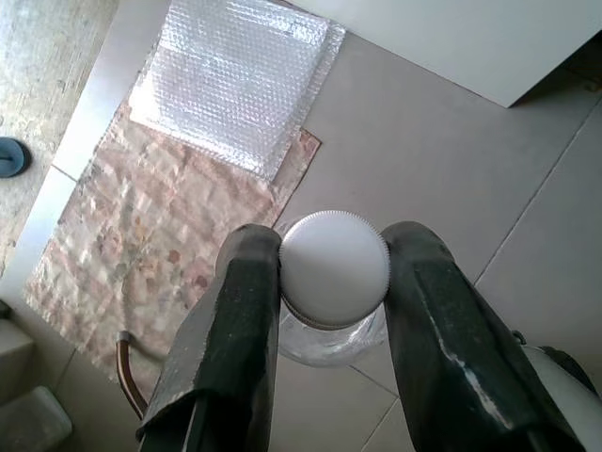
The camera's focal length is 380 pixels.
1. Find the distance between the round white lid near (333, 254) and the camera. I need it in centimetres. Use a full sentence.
The round white lid near (333, 254) lies at roughly 8.5 cm from the camera.
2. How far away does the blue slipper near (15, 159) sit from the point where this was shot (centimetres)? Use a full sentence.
The blue slipper near (15, 159) sits 87.4 cm from the camera.
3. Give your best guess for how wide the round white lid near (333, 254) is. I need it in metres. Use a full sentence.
The breadth of the round white lid near (333, 254) is about 0.024 m.
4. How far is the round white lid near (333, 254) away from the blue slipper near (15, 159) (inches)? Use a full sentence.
The 3D distance between the round white lid near (333, 254) and the blue slipper near (15, 159) comes to 41.4 in.
